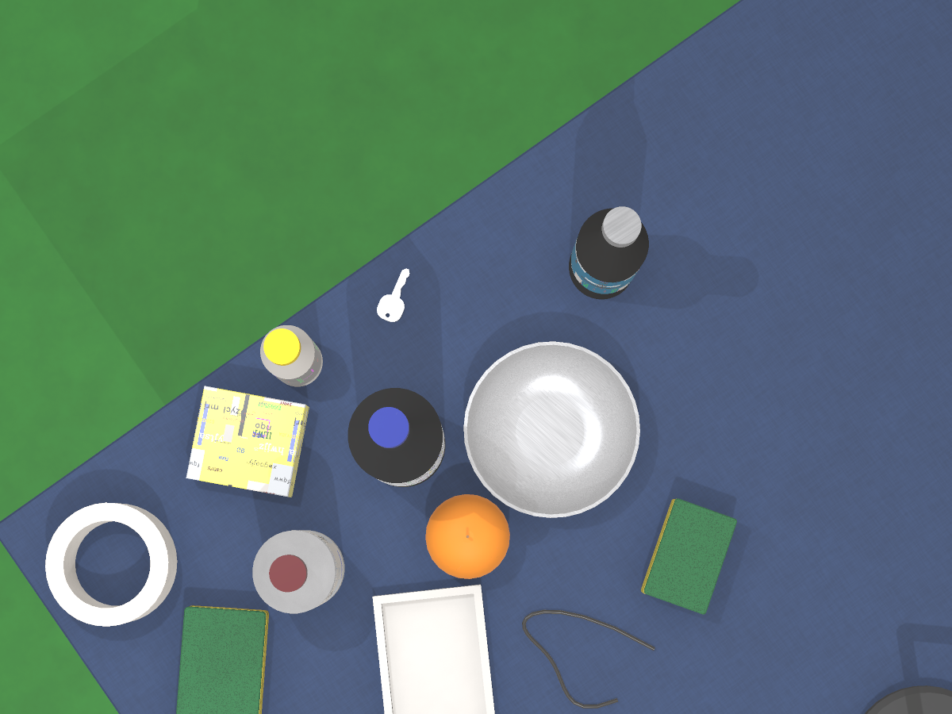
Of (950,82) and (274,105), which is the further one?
(274,105)

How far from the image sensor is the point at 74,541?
63.51 inches

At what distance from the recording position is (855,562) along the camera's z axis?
5.398 feet

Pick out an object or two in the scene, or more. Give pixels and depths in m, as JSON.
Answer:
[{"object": "key", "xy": [393, 301], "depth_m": 1.663}]

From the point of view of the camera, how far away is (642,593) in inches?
64.56

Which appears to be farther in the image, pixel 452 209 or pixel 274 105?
pixel 274 105

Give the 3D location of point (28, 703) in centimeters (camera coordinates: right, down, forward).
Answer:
(-60.6, 46.9, 247.9)

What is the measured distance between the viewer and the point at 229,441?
1.614 metres

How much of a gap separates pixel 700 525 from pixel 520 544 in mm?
163

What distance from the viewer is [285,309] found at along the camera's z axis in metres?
2.529

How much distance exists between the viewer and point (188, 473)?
1611 millimetres

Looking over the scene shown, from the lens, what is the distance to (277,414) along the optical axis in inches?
63.62

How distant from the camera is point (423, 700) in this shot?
1630 mm

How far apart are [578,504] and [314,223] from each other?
1024 mm

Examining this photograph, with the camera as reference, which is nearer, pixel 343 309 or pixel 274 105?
pixel 343 309

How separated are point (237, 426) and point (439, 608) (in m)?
0.243

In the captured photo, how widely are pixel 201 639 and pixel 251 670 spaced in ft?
0.171

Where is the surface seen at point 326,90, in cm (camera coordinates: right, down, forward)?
(-20.9, -37.3, 255.8)
